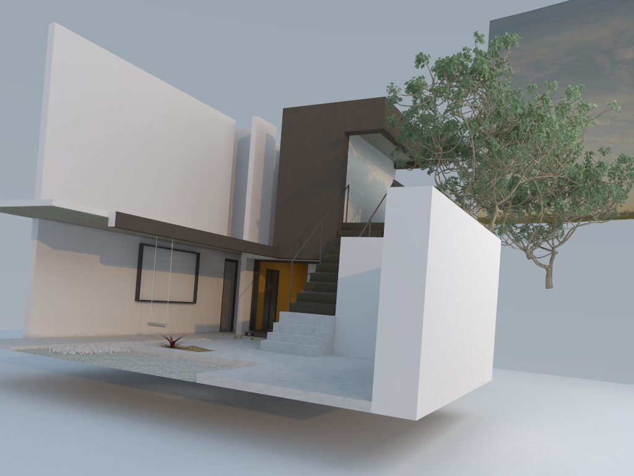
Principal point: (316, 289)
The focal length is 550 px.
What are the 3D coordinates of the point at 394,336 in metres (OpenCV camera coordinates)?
(0.80, 0.48, 5.61)

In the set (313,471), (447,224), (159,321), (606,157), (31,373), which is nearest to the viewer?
(313,471)

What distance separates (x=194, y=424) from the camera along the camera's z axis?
23.8 ft

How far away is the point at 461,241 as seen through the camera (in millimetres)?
6727

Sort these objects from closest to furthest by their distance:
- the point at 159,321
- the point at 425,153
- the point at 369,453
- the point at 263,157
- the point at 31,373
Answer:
the point at 369,453 → the point at 31,373 → the point at 425,153 → the point at 159,321 → the point at 263,157

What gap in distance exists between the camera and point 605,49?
20.7 metres

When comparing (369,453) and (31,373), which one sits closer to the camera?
(369,453)

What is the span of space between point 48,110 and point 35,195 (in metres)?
1.57

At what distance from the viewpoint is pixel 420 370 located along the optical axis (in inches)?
217

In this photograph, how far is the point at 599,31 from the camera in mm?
20921

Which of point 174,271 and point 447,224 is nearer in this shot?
point 447,224

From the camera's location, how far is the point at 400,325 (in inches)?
220

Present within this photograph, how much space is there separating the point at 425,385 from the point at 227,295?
402 inches

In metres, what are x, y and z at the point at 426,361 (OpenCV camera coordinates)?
(1.13, 0.74, 5.66)

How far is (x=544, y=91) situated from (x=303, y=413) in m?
19.4

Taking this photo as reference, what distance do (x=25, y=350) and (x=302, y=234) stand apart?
22.0 feet

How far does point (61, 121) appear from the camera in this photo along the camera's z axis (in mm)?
10270

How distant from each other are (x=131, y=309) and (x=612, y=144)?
59.6ft

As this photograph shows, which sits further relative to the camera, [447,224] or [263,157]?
[263,157]

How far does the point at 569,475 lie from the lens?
618 cm

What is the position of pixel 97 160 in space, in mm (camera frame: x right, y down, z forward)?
(-4430, -2611, 11032)

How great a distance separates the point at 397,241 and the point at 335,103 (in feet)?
27.5

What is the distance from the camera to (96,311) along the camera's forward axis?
1121cm
